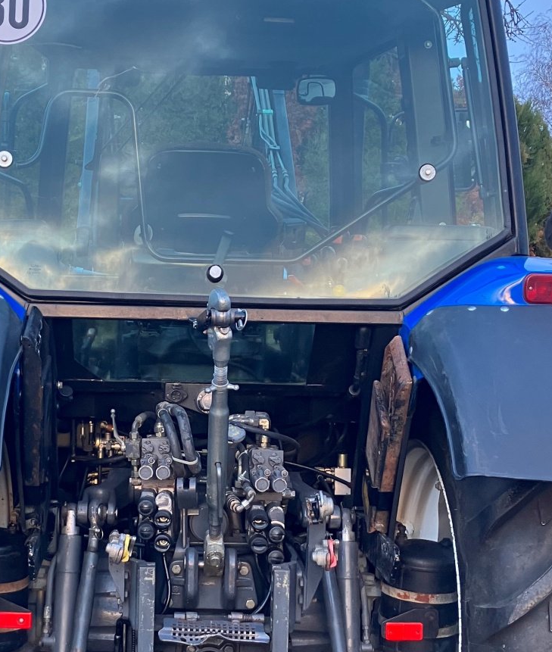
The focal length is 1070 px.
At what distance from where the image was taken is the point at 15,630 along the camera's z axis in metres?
2.77

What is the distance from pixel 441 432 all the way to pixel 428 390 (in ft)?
0.42

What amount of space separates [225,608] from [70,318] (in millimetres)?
954

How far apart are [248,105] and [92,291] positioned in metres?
0.78

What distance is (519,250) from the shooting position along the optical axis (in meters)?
3.35

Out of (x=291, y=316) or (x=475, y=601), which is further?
(x=291, y=316)

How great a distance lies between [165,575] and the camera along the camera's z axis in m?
2.94

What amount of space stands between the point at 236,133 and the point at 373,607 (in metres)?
1.49

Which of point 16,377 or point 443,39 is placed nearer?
point 16,377

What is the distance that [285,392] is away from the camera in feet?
11.2

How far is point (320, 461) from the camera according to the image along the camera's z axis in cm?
364

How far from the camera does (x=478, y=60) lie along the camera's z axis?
11.4 feet

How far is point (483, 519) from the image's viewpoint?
2.52 metres

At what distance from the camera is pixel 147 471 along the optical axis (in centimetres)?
277

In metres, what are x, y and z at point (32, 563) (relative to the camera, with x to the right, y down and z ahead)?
(-0.69, 0.67, 2.94)

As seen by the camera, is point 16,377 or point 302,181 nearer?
point 16,377

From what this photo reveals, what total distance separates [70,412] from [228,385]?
101 cm

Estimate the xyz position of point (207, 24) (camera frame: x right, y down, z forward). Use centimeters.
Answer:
(-21, -90, 331)

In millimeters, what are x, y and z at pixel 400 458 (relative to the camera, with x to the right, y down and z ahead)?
(328, 352, 2849)

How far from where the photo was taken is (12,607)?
2749 millimetres

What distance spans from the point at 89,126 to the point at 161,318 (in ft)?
2.12
